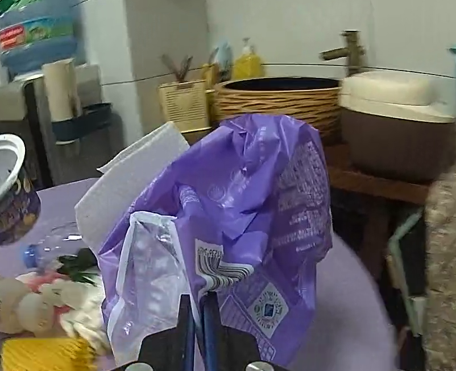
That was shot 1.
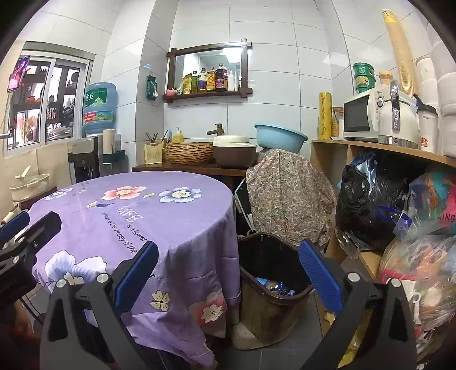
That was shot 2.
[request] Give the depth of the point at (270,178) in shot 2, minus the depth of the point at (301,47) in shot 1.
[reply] -14.1 centimetres
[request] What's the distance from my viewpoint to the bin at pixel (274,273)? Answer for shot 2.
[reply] 59.4 centimetres
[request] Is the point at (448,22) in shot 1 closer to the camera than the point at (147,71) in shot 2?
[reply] Yes
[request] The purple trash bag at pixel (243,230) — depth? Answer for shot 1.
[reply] 14.2 centimetres
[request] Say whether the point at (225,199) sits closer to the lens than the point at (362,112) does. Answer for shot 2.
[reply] Yes
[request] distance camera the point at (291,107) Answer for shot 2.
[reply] 120.1 centimetres
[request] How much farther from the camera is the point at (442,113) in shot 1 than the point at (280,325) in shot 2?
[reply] 15.1 centimetres
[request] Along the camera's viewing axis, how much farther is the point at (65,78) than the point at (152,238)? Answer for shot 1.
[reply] 69.5 centimetres
